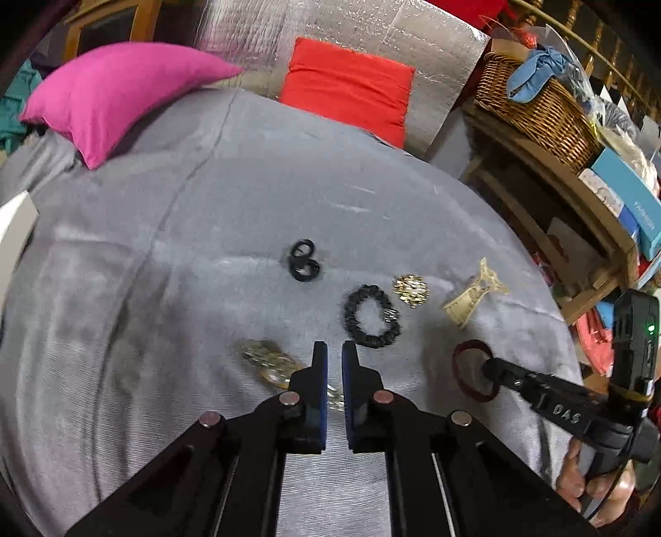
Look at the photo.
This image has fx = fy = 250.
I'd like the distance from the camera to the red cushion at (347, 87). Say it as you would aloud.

fifty-eight centimetres

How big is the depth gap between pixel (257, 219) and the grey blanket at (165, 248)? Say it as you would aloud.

six centimetres

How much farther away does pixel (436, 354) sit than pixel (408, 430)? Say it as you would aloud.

fifteen centimetres

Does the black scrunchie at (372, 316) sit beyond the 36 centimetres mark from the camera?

no

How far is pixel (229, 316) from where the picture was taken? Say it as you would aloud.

nineteen centimetres

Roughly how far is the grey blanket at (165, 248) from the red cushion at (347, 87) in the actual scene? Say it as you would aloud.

sixty-nine centimetres

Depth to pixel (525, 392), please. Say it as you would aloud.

thirteen centimetres

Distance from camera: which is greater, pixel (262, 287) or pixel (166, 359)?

pixel (262, 287)

